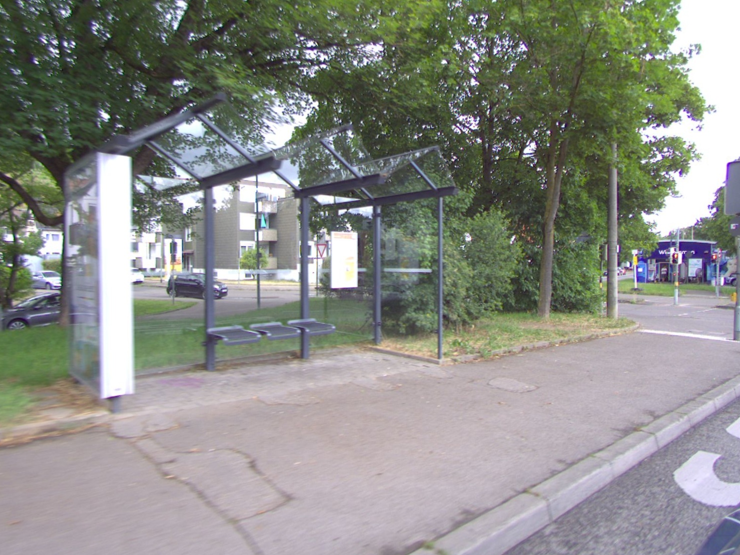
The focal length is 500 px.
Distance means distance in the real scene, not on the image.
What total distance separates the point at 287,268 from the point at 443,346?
98.3 inches

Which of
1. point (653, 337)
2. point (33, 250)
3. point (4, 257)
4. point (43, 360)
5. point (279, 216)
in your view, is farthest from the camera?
point (4, 257)

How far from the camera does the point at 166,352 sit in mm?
6796

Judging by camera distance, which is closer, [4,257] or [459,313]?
[459,313]

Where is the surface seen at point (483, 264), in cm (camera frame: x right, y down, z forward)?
(216, -23, 961)

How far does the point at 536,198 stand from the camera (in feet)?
59.2

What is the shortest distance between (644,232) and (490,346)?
3841 cm

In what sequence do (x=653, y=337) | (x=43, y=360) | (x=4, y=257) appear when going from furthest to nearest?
(x=4, y=257)
(x=653, y=337)
(x=43, y=360)

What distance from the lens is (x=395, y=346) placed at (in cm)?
803

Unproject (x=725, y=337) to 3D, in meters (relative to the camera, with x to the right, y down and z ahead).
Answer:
(8.02, 1.30, 11.74)

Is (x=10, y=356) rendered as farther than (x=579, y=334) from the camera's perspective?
No

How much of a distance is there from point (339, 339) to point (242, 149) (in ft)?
13.2

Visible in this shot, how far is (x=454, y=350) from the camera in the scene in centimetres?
780

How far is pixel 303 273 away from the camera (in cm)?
713

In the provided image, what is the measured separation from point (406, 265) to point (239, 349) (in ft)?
10.5

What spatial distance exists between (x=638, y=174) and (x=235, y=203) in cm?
3934

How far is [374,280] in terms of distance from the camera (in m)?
8.36

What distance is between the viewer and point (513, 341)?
8848 mm

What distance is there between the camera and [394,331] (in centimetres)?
981

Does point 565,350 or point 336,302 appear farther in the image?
point 336,302

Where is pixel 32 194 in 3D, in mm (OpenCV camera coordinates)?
(-15146, -3561, 21438)

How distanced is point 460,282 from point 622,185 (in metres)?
11.5

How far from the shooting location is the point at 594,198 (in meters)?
16.0
